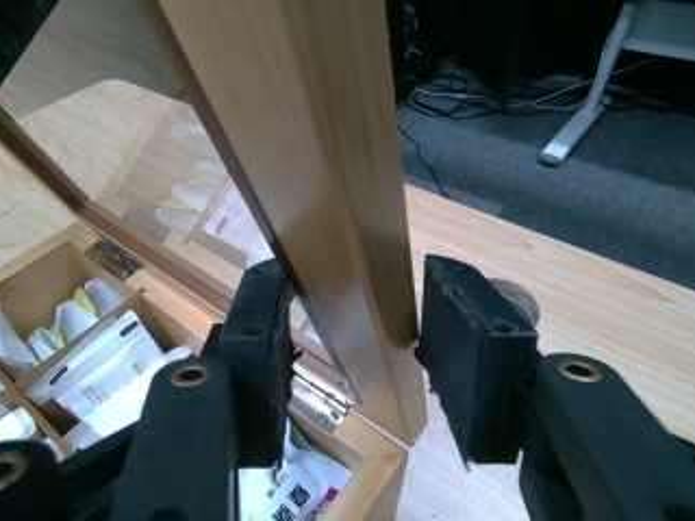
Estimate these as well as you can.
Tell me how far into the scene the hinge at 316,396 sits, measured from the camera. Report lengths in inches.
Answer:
7.6 in from the camera.
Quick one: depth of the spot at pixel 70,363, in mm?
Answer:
Depth: 208 mm.
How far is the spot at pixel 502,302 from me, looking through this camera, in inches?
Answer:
Around 3.2 in.
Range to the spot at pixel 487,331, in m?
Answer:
About 0.073 m from the camera.
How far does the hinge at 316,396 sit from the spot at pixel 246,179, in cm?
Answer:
Looks like 12.6 cm.
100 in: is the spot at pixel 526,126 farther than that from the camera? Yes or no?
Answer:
no
